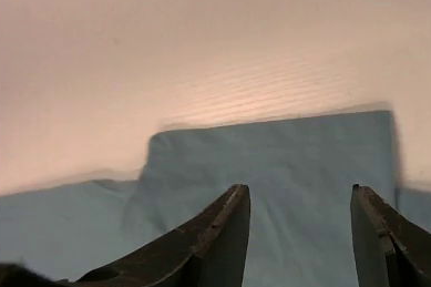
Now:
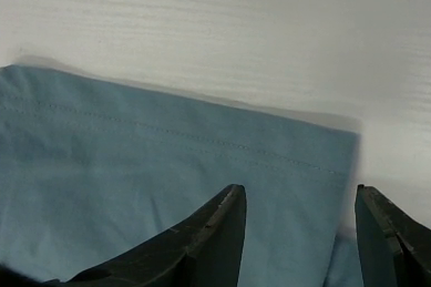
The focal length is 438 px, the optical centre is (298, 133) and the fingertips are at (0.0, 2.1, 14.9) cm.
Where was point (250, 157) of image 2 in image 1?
[321, 148]
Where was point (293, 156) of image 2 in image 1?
[349, 139]
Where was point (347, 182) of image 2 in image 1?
[391, 145]
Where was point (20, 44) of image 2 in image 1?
[160, 119]
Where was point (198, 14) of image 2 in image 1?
[265, 64]
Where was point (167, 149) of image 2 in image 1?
[264, 159]
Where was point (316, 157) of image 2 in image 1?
[365, 134]
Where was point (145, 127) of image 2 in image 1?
[247, 149]
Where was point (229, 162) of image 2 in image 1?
[307, 156]
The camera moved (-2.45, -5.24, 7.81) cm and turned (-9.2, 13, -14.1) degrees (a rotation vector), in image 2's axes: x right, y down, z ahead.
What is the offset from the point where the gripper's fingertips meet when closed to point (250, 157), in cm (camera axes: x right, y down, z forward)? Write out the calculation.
In image 1: (321, 148)
Lens distortion: small
Corrected for the turn = (321, 148) rotated by (9.2, -13, 14.1) degrees = (226, 70)
Shift in y = 70 − 157 = -87 px
Pixels from centre = 70 − 133 = -63 px
Depth = (focal length × move down − pixels from centre × move ahead) ÷ shift = (438 × (-5.24) − (-63) × 7.81) ÷ (-87) = (-2295.12 − (-492.03)) ÷ (-87) = -1803.09 ÷ (-87) = 20.7 cm
Right of the camera = (x − centre x) × depth ÷ focal length = (250 − 298) × 20.7 ÷ 438 = -2.3 cm
Down from the camera = (y − centre y) × depth ÷ focal length = (157 − 133) × 20.7 ÷ 438 = 1.1 cm
From the fingertips = (right, down, depth) − fingertips = (-2.3, 1.1, 20.7) − (0.0, 2.1, 14.9) = (-2.3, -1.0, 5.8) cm
Between the fingers? no
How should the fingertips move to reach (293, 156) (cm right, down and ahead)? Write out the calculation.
In image 1: (349, 139)
Lens distortion: small
Corrected for the turn = (349, 139) rotated by (9.2, -13, 14.1) degrees = (256, 69)
Shift in y = 69 − 156 = -87 px
Pixels from centre = 69 − 133 = -64 px
Depth = (focal length × move down − pixels from centre × move ahead) ÷ shift = (438 × (-5.24) − (-64) × 7.81) ÷ (-87) = (-2295.12 − (-499.84)) ÷ (-87) = -1795.28 ÷ (-87) = 20.6 cm
Right of the camera = (x − centre x) × depth ÷ focal length = (293 − 298) × 20.6 ÷ 438 = -0.2 cm
Down from the camera = (y − centre y) × depth ÷ focal length = (156 − 133) × 20.6 ÷ 438 = 1.1 cm
From the fingertips = (right, down, depth) − fingertips = (-0.2, 1.1, 20.6) − (0.0, 2.1, 14.9) = (-0.2, -1.0, 5.7) cm
Between the fingers? no
